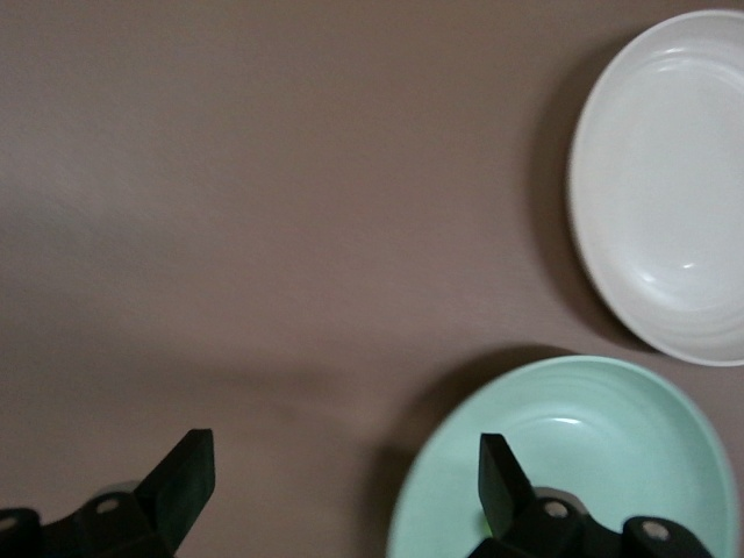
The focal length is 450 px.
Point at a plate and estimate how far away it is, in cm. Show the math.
Location: (657, 154)
Opposite edges: (656, 26), (656, 347)
Size in pixels = 347 − 26 = 321 px
True size ≈ 18.5 cm
Depth = focal length × true size ÷ size in pixels = 450 × 18.5 ÷ 321 = 25.9 cm
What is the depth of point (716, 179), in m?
0.28
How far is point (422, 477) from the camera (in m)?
0.24
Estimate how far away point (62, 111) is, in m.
0.21
